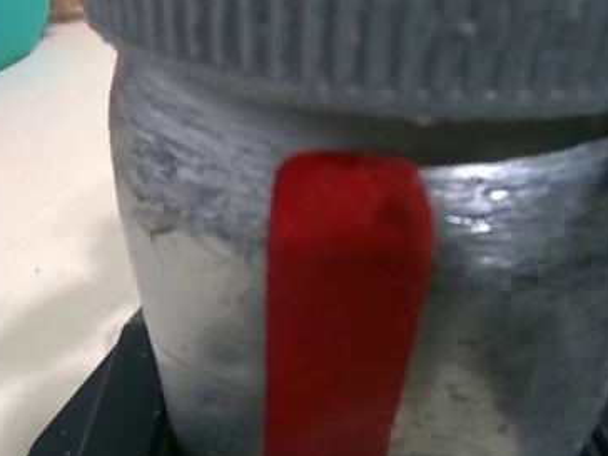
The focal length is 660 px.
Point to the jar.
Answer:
(396, 366)

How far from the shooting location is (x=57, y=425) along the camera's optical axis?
0.06 m

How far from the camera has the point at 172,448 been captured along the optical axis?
0.06 m

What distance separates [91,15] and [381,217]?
3.1cm

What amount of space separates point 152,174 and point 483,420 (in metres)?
0.04

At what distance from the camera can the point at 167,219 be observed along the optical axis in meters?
0.06

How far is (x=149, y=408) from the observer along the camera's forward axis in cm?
6.4

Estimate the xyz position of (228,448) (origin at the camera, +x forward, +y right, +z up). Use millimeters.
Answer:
(58, -7, -20)

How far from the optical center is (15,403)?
198mm

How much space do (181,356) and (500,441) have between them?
0.03 m

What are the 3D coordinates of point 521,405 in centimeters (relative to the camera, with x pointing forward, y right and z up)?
(5.3, 1.8, -1.5)

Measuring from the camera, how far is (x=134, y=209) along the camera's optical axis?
2.29 inches

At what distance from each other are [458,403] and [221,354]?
0.065ft

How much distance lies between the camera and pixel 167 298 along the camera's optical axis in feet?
0.18

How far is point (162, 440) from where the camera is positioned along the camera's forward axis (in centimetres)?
6.2
